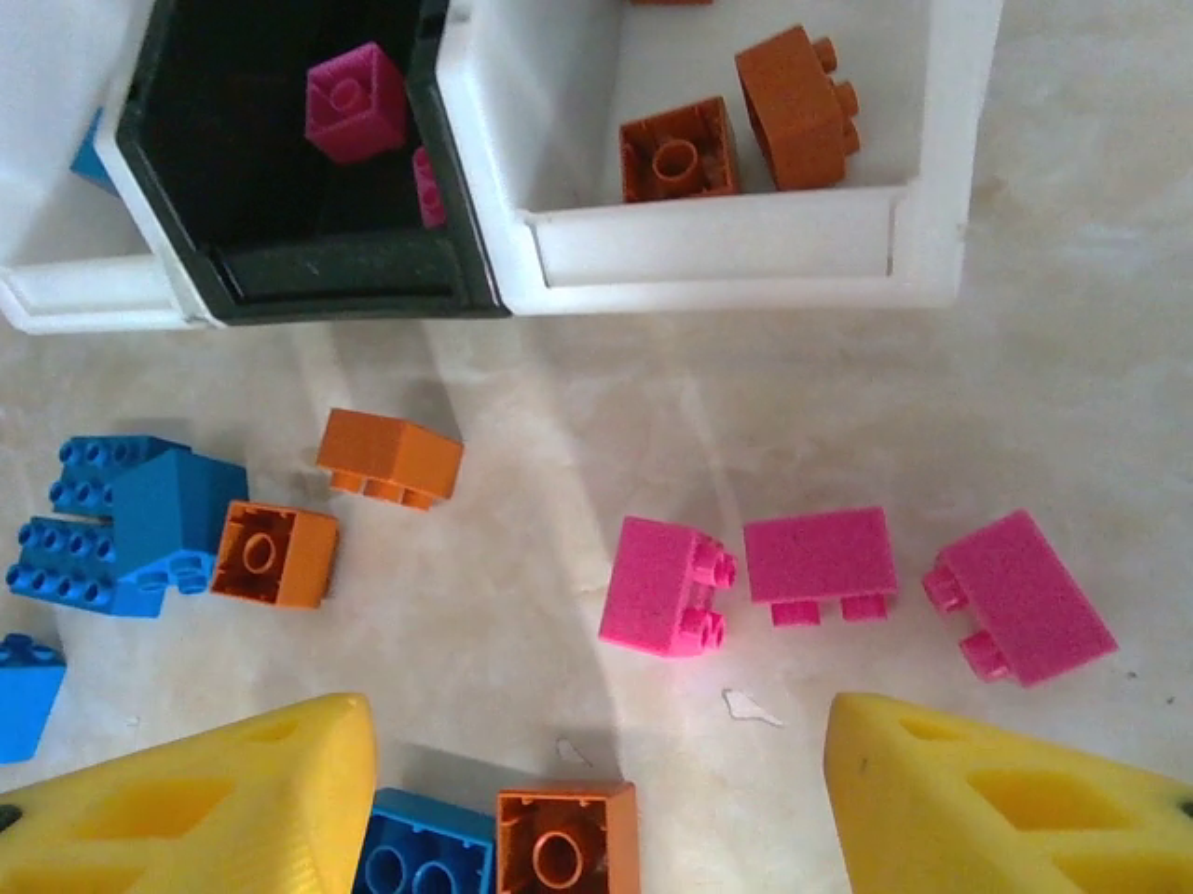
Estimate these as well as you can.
Which has the lower depth value, the blue lego near [30, 665] or the pink lego near [1041, 632]?
[A] the pink lego
[B] the blue lego
[A] the pink lego

Tell me the width of the orange lego near [383, 457] in the real world.
[A] 1.1 cm
[B] 2.4 cm
[B] 2.4 cm

how long is the orange lego near [383, 457] actually, not in the image
[A] 4.2 cm
[B] 9.1 cm
[A] 4.2 cm

Work out how far the pink lego near [1041, 632] is from the blue lego near [30, 665].
[A] 34.0 cm
[B] 67.6 cm
[A] 34.0 cm

